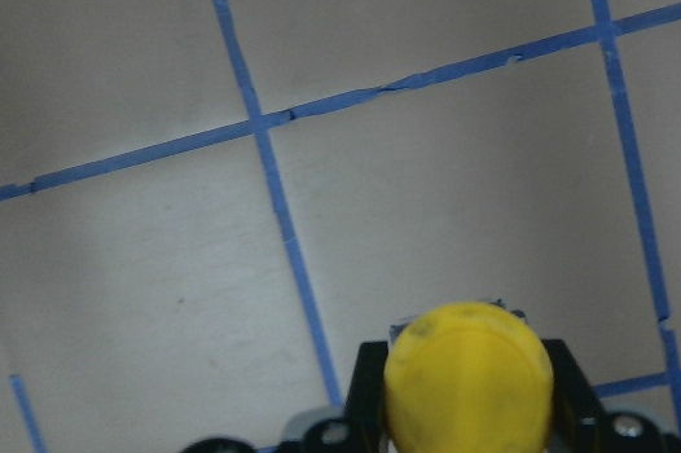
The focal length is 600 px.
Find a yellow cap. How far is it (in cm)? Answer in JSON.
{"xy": [468, 368], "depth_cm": 13.5}
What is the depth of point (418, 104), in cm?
40.2
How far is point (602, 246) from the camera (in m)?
0.405
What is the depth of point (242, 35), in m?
0.407
